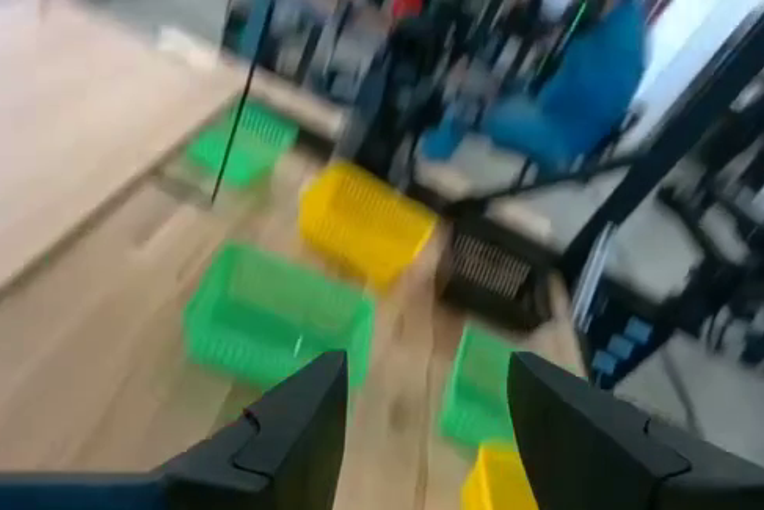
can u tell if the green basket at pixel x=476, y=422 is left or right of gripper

right

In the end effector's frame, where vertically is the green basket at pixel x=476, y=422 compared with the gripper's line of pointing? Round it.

22 cm down

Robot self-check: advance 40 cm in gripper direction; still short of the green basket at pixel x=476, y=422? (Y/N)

N

